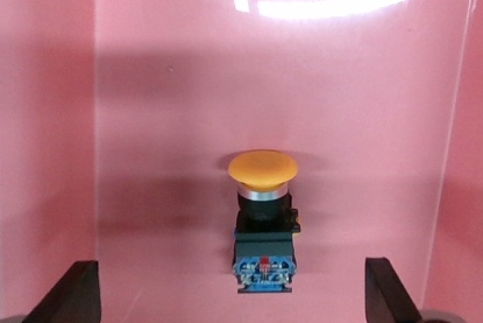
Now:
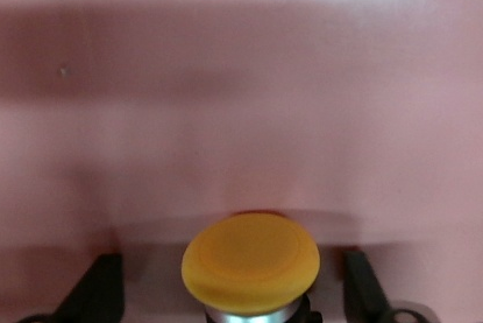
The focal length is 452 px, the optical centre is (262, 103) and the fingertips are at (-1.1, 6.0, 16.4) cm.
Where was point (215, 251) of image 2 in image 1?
[245, 161]
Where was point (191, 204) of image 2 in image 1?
[231, 145]
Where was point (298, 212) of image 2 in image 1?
[288, 152]
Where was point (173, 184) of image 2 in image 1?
[222, 134]
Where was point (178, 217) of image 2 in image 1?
[224, 152]
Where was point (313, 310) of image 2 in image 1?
[293, 207]
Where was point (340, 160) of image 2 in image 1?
[311, 124]
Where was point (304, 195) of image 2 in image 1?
[291, 143]
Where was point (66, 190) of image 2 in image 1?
[163, 138]
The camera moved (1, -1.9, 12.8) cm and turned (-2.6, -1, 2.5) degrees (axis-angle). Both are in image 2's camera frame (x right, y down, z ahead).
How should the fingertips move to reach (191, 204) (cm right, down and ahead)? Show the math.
Same point in image 1: (231, 145)
Lens distortion: small
Without the rotation = (231, 145) rotated by (2.6, 1, -2.5) degrees = (240, 125)
Disparity in y = 125 − 204 = -79 px
Pixels from centre = 125 − 103 = 22 px
Depth = (focal length × move down − pixels from centre × move ahead) ÷ disparity = (452 × (-1.9) − 22 × 12.8) ÷ (-79) = (-858.8 − 281.6) ÷ (-79) = -1140.4 ÷ (-79) = 14.4 cm
Right of the camera = (x − centre x) × depth ÷ focal length = (191 − 262) × 14.4 ÷ 452 = -2.3 cm
Down from the camera = (y − centre y) × depth ÷ focal length = (204 − 103) × 14.4 ÷ 452 = 3.2 cm
From the fingertips = (right, down, depth) − fingertips = (-2.3, 3.2, 14.4) − (-1.1, 6.0, 16.4) = (-1.2, -2.8, -2.0) cm
Is that point where the fingertips would close? no
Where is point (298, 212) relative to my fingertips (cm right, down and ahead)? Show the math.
Same point in image 1: (288, 152)
Lens distortion: small
Without the rotation = (288, 152) rotated by (2.6, 1, -2.5) degrees = (297, 130)
Disparity in y = 130 − 212 = -82 px
Pixels from centre = 130 − 103 = 27 px
Depth = (focal length × move down − pixels from centre × move ahead) ÷ disparity = (452 × (-1.9) − 27 × 12.8) ÷ (-82) = (-858.8 − 345.6) ÷ (-82) = -1204.4 ÷ (-82) = 14.7 cm
Right of the camera = (x − centre x) × depth ÷ focal length = (298 − 262) × 14.7 ÷ 452 = 1.2 cm
Down from the camera = (y − centre y) × depth ÷ focal length = (212 − 103) × 14.7 ÷ 452 = 3.5 cm
From the fingertips = (right, down, depth) − fingertips = (1.2, 3.5, 14.7) − (-1.1, 6.0, 16.4) = (2.3, -2.5, -1.7) cm
Is that point where the fingertips would close? no
